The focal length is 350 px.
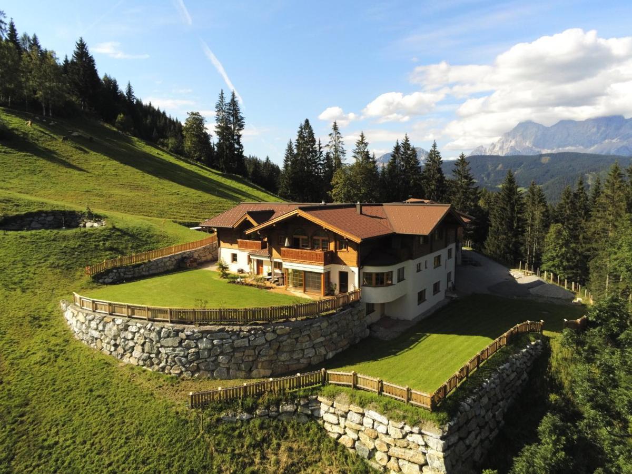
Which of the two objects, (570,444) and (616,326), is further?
(616,326)

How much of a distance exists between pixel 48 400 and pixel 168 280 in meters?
12.7

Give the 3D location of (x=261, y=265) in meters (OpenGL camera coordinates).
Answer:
(-5.12, -2.64, -32.47)

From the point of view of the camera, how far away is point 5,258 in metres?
28.4

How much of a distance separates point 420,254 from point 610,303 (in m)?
13.0

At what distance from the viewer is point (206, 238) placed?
39.1 metres

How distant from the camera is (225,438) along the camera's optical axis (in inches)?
693

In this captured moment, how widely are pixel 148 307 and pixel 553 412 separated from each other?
24677 mm

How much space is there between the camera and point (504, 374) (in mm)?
20906

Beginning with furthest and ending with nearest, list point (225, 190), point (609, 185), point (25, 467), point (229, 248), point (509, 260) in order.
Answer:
point (225, 190) → point (509, 260) → point (609, 185) → point (229, 248) → point (25, 467)

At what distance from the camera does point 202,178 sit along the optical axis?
72750 mm

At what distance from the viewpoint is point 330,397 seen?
736 inches

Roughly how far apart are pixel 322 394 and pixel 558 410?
14.0m

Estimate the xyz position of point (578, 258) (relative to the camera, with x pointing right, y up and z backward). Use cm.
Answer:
(3598, -292, -4741)

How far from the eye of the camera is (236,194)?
67.6 meters

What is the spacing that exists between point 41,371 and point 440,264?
31184 mm

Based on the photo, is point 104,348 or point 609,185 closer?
point 104,348

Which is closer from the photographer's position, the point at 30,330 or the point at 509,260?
the point at 30,330

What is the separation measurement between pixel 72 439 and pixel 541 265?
55.9 m

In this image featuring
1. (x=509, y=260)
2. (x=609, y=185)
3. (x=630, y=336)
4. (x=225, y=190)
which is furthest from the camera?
(x=225, y=190)

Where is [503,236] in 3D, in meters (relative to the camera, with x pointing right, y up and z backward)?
(30.78, 0.13, -56.72)

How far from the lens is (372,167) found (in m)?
62.3

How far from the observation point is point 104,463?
1617 cm
